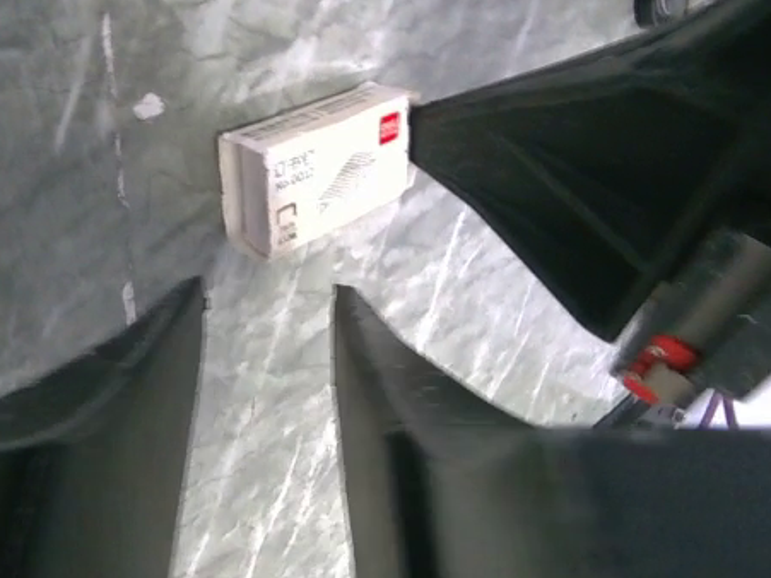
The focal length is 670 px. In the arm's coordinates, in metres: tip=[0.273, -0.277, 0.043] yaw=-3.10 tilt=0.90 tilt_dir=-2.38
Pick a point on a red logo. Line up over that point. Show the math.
Red logo: at (388, 125)
Going straight down, the gripper lands at: (188, 255)
Error right in the picture ≈ 0.053 m
Error up in the picture ≈ 0.029 m
Picture right, in the arm's axes = (cos(yaw), sin(yaw)) = (cos(-3.10), sin(-3.10)) = (-0.999, -0.042)
Picture up, in the arm's axes = (-sin(yaw), cos(yaw)) = (0.042, -0.999)
Move = error right × picture right + error up × picture up = 0.053 × (-0.999, -0.042) + 0.029 × (0.042, -0.999) = (-0.052, -0.031) m
New position = tip + move = (0.273, -0.277) + (-0.052, -0.031) = (0.221, -0.308) m
Distance to move = √((-0.052)² + (-0.031)²) = 0.061 m
Lined up before moving (within 0.02 m)? 0.061 ≥ 0.02, so no
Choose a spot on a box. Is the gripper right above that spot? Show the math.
Box: at (313, 168)
Going straight down, the gripper lands at: (188, 255)
Error right in the picture ≈ 0.025 m
Error up in the picture ≈ 0.022 m
Picture right, in the arm's axes = (cos(yaw), sin(yaw)) = (cos(-3.10), sin(-3.10)) = (-0.999, -0.042)
Picture up, in the arm's axes = (-sin(yaw), cos(yaw)) = (0.042, -0.999)
Move = error right × picture right + error up × picture up = 0.025 × (-0.999, -0.042) + 0.022 × (0.042, -0.999) = (-0.024, -0.023) m
New position = tip + move = (0.273, -0.277) + (-0.024, -0.023) = (0.249, -0.300) m
Distance to move = √((-0.024)² + (-0.023)²) = 0.033 m
Lined up (within 0.02 m)? 0.033 ≥ 0.02, so no
